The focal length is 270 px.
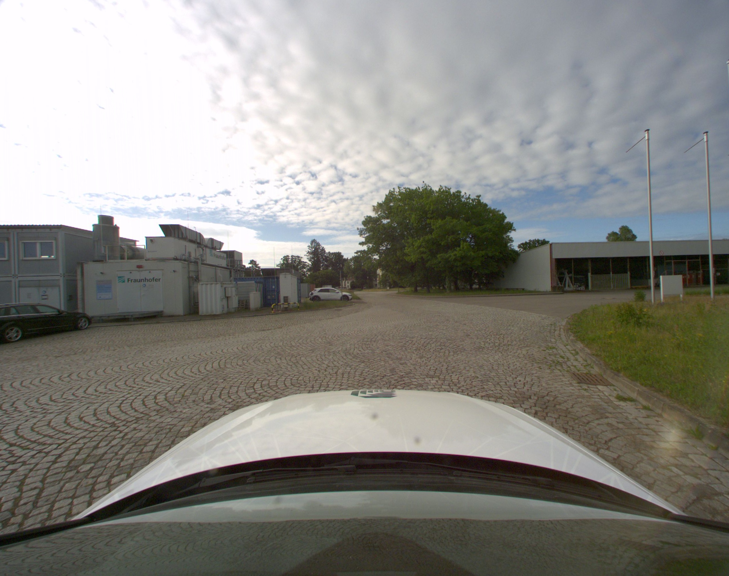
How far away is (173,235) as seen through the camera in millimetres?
18994

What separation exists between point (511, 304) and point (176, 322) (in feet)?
66.9

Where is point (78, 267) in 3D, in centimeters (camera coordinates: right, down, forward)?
(-1759, -114, 1649)

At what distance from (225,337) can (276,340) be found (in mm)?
2834

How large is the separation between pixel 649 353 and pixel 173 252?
21846mm

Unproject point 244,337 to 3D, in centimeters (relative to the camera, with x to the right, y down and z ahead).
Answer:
(-430, 174, 939)

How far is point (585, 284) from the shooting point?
33.8 m

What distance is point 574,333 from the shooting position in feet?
23.8

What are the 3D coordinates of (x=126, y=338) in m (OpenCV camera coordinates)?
(-9.41, 1.99, 10.56)

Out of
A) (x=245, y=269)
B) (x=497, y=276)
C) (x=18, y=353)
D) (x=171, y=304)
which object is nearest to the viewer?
(x=18, y=353)

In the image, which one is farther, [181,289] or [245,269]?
[245,269]

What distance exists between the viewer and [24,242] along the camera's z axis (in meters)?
16.1

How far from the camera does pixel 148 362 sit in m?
5.92

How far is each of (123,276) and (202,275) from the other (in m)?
4.38

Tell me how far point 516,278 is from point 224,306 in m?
35.7

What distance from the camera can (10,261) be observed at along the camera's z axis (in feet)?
52.7

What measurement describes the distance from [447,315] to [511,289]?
23266 millimetres

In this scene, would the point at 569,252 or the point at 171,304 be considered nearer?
the point at 171,304

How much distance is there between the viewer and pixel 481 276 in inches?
1529

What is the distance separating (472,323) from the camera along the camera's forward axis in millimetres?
10463

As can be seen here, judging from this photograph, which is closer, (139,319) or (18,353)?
(18,353)

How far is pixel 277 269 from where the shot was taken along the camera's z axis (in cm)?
2311

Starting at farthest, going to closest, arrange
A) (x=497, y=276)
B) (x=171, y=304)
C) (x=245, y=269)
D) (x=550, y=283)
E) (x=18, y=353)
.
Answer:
(x=497, y=276) → (x=550, y=283) → (x=245, y=269) → (x=171, y=304) → (x=18, y=353)
